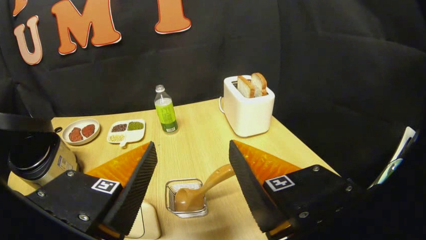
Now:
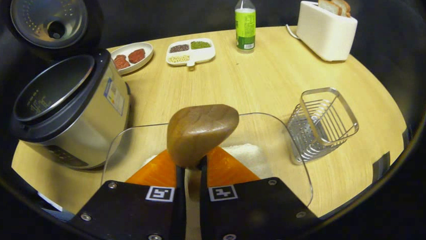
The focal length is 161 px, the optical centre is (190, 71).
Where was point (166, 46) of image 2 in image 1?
[110, 124]
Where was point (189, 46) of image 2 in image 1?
[126, 126]
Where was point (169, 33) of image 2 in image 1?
[115, 109]
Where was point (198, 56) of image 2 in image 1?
[130, 137]
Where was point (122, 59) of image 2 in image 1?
[77, 132]
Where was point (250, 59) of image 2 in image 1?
[171, 140]
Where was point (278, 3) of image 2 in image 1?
[212, 75]
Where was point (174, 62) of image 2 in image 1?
[112, 141]
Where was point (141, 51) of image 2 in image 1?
[92, 126]
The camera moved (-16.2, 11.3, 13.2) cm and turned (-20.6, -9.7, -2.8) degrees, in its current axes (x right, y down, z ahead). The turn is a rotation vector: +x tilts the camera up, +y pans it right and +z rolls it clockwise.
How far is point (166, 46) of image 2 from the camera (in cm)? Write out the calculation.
Match in image 1: (110, 124)
Lens distortion: too large to triangulate
Estimated depth ≈ 63.7 cm
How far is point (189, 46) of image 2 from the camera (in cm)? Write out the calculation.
Match in image 1: (126, 126)
Lens distortion: too large to triangulate
Estimated depth ≈ 56.5 cm
